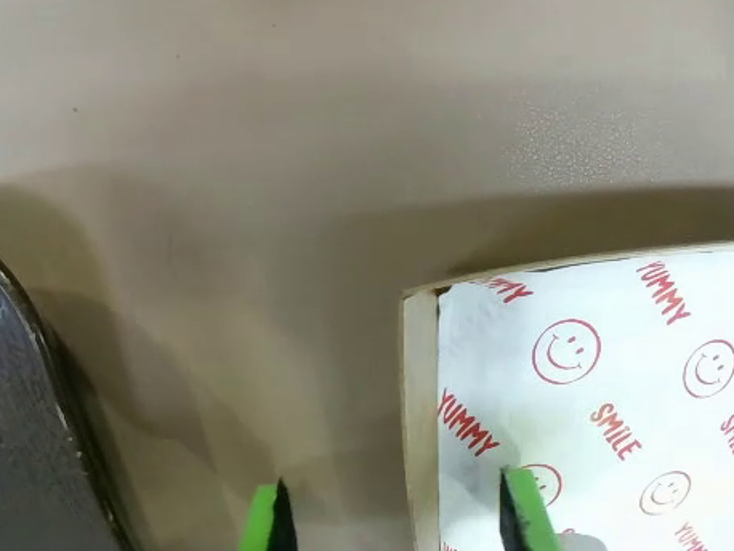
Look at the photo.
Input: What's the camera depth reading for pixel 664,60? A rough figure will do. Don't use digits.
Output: Eleven centimetres
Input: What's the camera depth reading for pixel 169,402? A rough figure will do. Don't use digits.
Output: Fourteen centimetres
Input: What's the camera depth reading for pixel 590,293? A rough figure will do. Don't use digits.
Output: Thirteen centimetres
